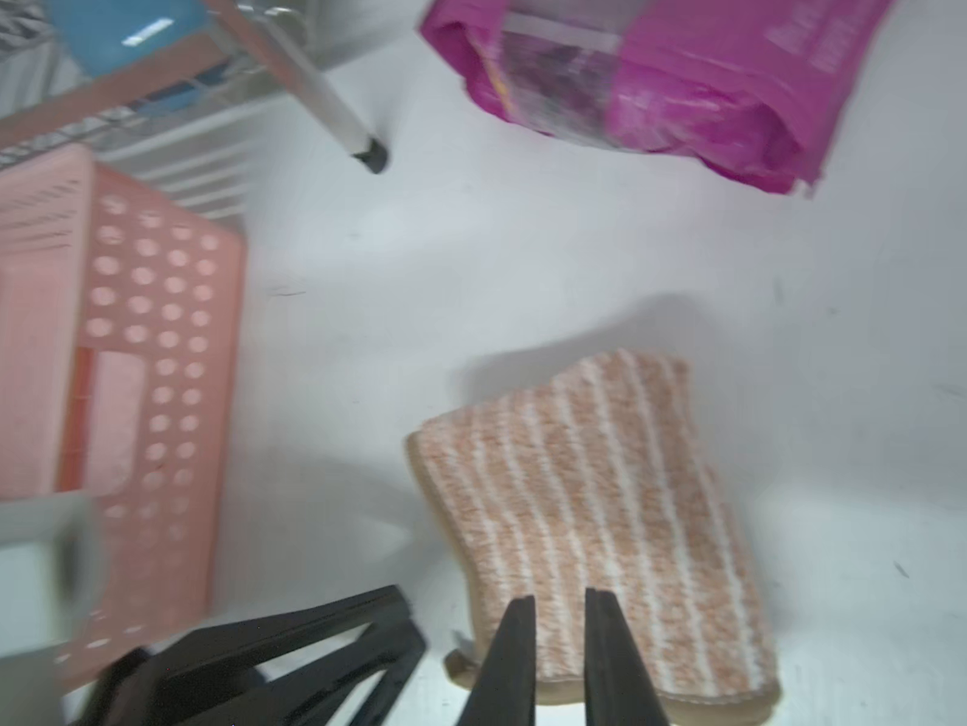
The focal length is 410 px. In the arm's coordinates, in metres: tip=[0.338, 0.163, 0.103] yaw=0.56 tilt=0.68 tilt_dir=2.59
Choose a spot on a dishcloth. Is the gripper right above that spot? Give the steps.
Dishcloth: pixel (599, 502)
Spot straight below the gripper: (592, 540)
Offset right in the picture ~ 0.003 m
Offset up in the picture ~ 0.015 m
Picture right, in the arm's axes = (cos(yaw), sin(yaw)) = (cos(0.56), sin(0.56)) = (0.847, 0.531)
Picture up, in the arm's axes = (-sin(yaw), cos(yaw)) = (-0.531, 0.847)
Move = offset right * picture right + offset up * picture up = 0.003 * (0.847, 0.531) + 0.015 * (-0.531, 0.847) = (-0.005, 0.014) m
Goal = tip + move = (0.338, 0.163) + (-0.005, 0.014) = (0.333, 0.177) m
Length of the move = sqrt((-0.005)**2 + 0.014**2) = 0.015 m
Lined up (within 0.02 m)? 0.015 < 0.02, so yes
